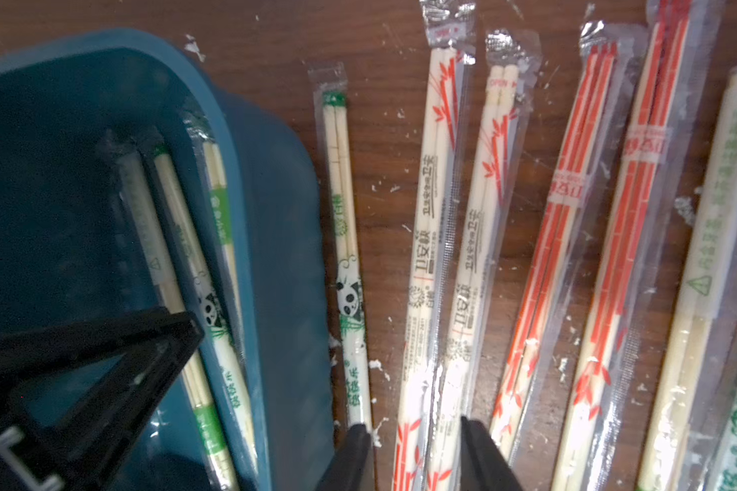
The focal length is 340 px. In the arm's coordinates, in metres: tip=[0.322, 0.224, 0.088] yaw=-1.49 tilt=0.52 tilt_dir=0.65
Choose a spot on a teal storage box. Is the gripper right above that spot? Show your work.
Teal storage box: at (35, 106)
Spot straight below the gripper: (452, 365)
Gap right in the image ≈ -0.178 m
Gap up in the image ≈ 0.110 m
Image right, in the arm's axes = (cos(yaw), sin(yaw)) = (cos(-1.49), sin(-1.49)) = (0.081, -0.997)
Image up, in the arm's axes = (-sin(yaw), cos(yaw)) = (0.997, 0.081)
Move = gap right × image right + gap up × image up = -0.178 × (0.081, -0.997) + 0.110 × (0.997, 0.081) = (0.095, 0.186) m
New position = tip + move = (0.322, 0.224) + (0.095, 0.186) = (0.417, 0.410) m
Length of the move = √(0.095² + 0.186²) = 0.209 m
Lined up (within 0.02 m)? 0.209 ≥ 0.02, so no
